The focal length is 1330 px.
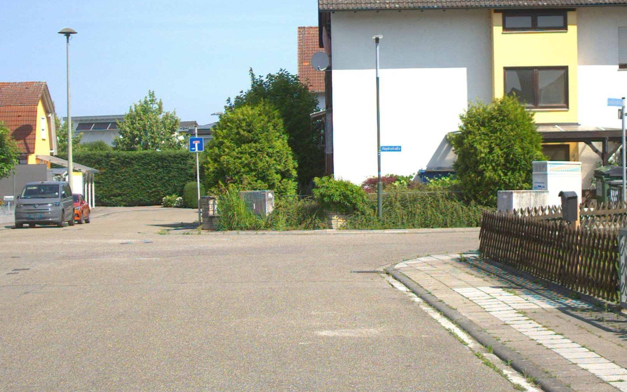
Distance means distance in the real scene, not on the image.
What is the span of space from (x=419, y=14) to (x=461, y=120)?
3.66 meters

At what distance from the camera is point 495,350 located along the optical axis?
11.4 metres

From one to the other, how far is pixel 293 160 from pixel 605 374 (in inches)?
1330

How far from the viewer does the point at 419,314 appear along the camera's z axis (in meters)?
14.1

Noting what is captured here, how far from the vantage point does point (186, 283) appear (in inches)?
709

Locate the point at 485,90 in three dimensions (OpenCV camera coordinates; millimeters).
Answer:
(5535, -3377, 42843)

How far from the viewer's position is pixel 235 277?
63.6 ft

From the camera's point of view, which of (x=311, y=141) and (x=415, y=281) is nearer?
(x=415, y=281)

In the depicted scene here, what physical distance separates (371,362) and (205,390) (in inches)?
75.9

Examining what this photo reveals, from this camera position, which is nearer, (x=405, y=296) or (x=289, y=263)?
(x=405, y=296)

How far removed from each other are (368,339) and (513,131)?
78.8 ft

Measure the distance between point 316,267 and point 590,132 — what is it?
21510 millimetres

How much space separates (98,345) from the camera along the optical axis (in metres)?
11.5

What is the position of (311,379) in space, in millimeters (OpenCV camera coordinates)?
(-17, 1333, 9692)

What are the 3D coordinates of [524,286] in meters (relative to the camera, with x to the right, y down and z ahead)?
(2.67, 1.15, 16.84)

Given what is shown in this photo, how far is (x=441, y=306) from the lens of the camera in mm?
15310

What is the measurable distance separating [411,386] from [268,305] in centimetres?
571

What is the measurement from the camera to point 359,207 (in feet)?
118

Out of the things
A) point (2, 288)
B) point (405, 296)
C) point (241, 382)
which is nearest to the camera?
point (241, 382)

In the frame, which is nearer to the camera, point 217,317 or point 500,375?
point 500,375

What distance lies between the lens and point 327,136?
162ft

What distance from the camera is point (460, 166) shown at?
42.2 meters

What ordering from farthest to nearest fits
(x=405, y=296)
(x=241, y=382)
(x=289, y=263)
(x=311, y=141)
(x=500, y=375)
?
1. (x=311, y=141)
2. (x=289, y=263)
3. (x=405, y=296)
4. (x=500, y=375)
5. (x=241, y=382)
